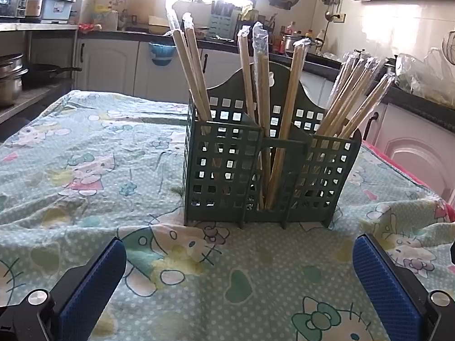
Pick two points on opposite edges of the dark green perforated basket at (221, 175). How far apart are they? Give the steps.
Real span ≈ 17.6 cm
Opposite edges: (269, 221), (276, 63)
Apparent span = √((276 − 269)² + (221 − 63)²) = 158 px
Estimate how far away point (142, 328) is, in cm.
15.4
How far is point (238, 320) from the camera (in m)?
0.18
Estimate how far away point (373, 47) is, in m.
1.49
